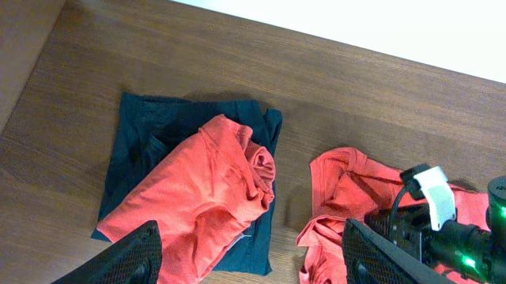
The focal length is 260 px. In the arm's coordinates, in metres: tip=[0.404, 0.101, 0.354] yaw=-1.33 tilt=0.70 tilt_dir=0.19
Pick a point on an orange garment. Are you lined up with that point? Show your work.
Orange garment: pixel (204, 193)
Where the gripper would land if it went straight down: (244, 212)
Gap right in the image ≈ -0.061 m
Gap up in the image ≈ 0.026 m
Image right, in the arm's axes = (cos(yaw), sin(yaw)) = (cos(-1.33), sin(-1.33)) = (0.238, -0.971)
Image up, in the arm's axes = (-sin(yaw), cos(yaw)) = (0.971, 0.238)
Move = gap right · image right + gap up · image up = -0.061 · (0.238, -0.971) + 0.026 · (0.971, 0.238) = (0.011, 0.065) m
Goal = tip + move = (0.404, 0.101) + (0.011, 0.065) = (0.415, 0.166) m
Length of the move = √(0.011² + 0.065²) = 0.066 m
Lined up (within 0.02 m)? 0.066 ≥ 0.02, so no
